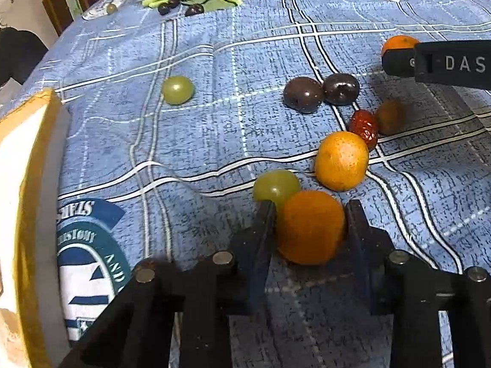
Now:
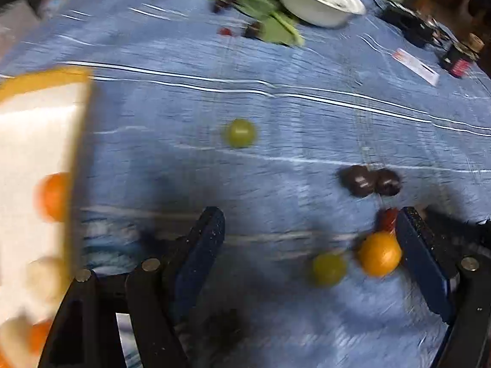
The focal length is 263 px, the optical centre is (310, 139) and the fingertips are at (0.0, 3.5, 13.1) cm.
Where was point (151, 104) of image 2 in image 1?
[108, 99]
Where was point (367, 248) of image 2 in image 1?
[320, 156]
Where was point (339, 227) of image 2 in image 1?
[290, 147]
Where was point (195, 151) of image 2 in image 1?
[142, 120]
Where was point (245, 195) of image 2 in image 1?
[184, 141]
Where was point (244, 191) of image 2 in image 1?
[182, 138]
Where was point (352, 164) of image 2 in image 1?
[292, 79]
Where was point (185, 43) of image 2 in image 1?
[131, 42]
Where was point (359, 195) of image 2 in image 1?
[308, 109]
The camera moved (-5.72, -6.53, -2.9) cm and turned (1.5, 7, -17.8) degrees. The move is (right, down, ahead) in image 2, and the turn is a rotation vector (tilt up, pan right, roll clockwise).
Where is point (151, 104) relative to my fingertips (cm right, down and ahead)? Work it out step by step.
Match in image 1: (108, 99)
Lens distortion: too large to triangulate
Depth ~ 20.7 cm
Right of the camera ~ -14.5 cm
Down from the camera ~ -3.2 cm
Offset = (right, down, depth) - fingertips = (-14.5, -3.2, 20.7) - (0.0, 3.5, 13.1) = (-14.5, -6.7, 7.6) cm
Between the fingers? no
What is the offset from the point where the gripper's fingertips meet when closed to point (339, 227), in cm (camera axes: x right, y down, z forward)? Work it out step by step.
Match in image 1: (290, 147)
Lens distortion: small
With the camera's turn undone = (290, 147) rotated by (-1.5, -7, 17.8) degrees = (255, 142)
Parallax in y = 142 - 227 = -85 px
Pixels from centre = 142 - 139 = 3 px
Depth = (focal length * move down - pixels from centre * move ahead) / parallax = (263 * (-6.53) - 3 * (-2.9)) / (-85) = (-1717.39 - (-8.7)) / (-85) = -1708.69 / (-85) = 20.1 cm
Right of the camera ~ 2.3 cm
Down from the camera ~ 7.1 cm
Offset = (right, down, depth) - fingertips = (2.3, 7.1, 20.1) - (0.0, 3.5, 13.1) = (2.3, 3.6, 7.0) cm
Between the fingers? no
